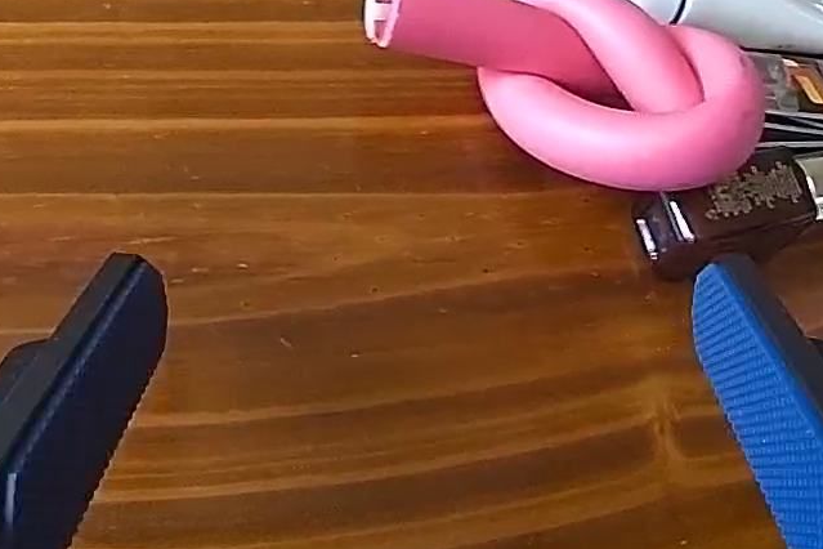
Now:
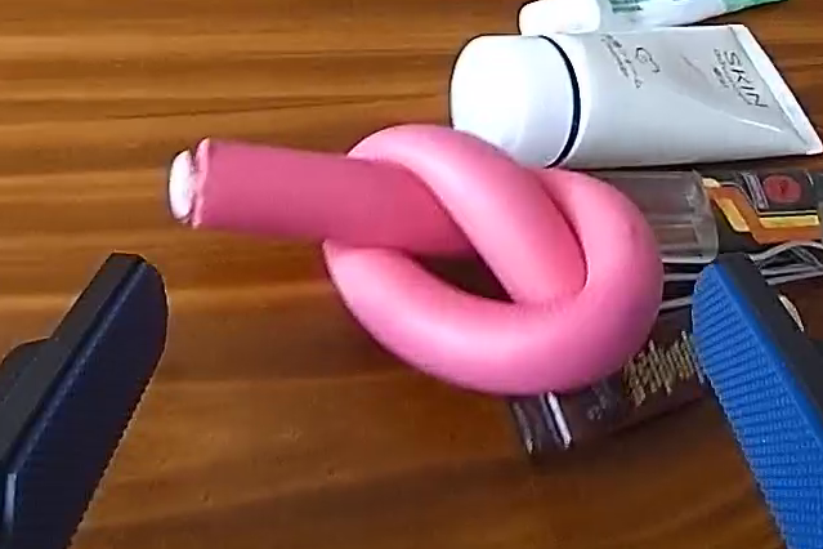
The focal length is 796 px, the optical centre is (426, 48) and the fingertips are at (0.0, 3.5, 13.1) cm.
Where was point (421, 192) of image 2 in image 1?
[566, 28]
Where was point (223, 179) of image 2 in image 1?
[410, 7]
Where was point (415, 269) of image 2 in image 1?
[557, 90]
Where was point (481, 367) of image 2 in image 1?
[612, 163]
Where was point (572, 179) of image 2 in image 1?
[687, 29]
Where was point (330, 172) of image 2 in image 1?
[494, 8]
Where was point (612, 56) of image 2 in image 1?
out of view
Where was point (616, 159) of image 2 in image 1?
[713, 32]
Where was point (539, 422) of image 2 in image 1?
[662, 226]
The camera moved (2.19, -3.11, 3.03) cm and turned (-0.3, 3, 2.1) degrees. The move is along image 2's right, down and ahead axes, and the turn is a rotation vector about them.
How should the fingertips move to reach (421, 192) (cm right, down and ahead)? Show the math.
Same point in image 1: (566, 28)
Lens distortion: small
With the camera's turn undone = (566, 28) rotated by (0.3, -3, -2.1) degrees = (523, 20)
Shift in y = 20 - 192 = -172 px
Pixels from centre = 20 - 48 = -28 px
Depth = (focal length · move down - pixels from centre · move ahead) / shift = (796 · (-3.11) - (-28) · 3.03) / (-172) = (-2475.56 - (-84.84)) / (-172) = -2390.72 / (-172) = 13.9 cm
Right of the camera = (x - centre x) · depth / focal length = (421 - 426) · 13.9 / 796 = -0.1 cm
Down from the camera = (y - centre y) · depth / focal length = (192 - 48) · 13.9 / 796 = 2.5 cm
Offset = (right, down, depth) - fingertips = (-0.1, 2.5, 13.9) - (0.0, 3.5, 13.1) = (-0.1, -1.0, 0.8) cm
Between the fingers? maybe
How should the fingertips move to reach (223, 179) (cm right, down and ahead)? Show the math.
Same point in image 1: (410, 7)
Lens distortion: small
With the camera's turn undone = (410, 7) rotated by (0.3, -3, -2.1) degrees = (367, 4)
Shift in y = 4 - 179 = -175 px
Pixels from centre = 4 - 48 = -44 px
Depth = (focal length · move down - pixels from centre · move ahead) / shift = (796 · (-3.11) - (-44) · 3.03) / (-175) = (-2475.56 - (-133.32)) / (-175) = -2342.24 / (-175) = 13.4 cm
Right of the camera = (x - centre x) · depth / focal length = (223 - 426) · 13.4 / 796 = -3.4 cm
Down from the camera = (y - centre y) · depth / focal length = (179 - 48) · 13.4 / 796 = 2.2 cm
Offset = (right, down, depth) - fingertips = (-3.4, 2.2, 13.4) - (0.0, 3.5, 13.1) = (-3.4, -1.3, 0.3) cm
Between the fingers? maybe
